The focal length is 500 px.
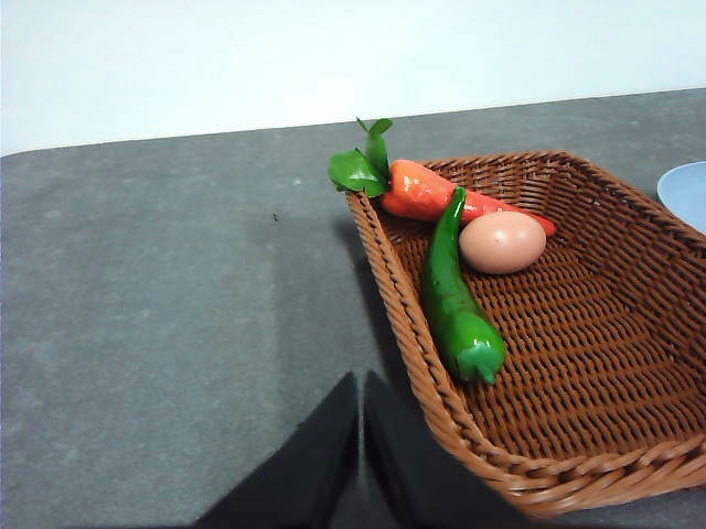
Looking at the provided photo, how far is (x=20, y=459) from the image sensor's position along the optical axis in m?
0.260

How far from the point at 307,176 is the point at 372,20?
0.267 meters

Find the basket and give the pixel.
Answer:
[619, 364]

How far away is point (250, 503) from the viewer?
71 millimetres

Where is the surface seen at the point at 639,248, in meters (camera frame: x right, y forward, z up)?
(0.182, 0.330, 0.011)

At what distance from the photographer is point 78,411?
287 mm

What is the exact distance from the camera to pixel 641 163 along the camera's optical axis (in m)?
0.566

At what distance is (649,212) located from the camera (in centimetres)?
33.2

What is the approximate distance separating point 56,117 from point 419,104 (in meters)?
0.503

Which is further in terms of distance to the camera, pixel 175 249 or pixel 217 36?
pixel 217 36

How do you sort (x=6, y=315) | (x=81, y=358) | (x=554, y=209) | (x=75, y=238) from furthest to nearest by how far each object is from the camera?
(x=75, y=238)
(x=554, y=209)
(x=6, y=315)
(x=81, y=358)

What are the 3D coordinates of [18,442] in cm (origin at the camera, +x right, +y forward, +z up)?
(-18.4, 26.9, -9.6)

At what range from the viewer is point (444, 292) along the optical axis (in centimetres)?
29.8

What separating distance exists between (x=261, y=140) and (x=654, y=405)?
0.572 metres

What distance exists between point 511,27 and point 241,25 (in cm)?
38.0

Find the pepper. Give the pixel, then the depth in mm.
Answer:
(459,299), 288 mm

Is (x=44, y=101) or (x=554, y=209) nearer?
(x=554, y=209)

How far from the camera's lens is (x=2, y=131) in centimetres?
66.4

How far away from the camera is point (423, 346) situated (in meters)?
0.224
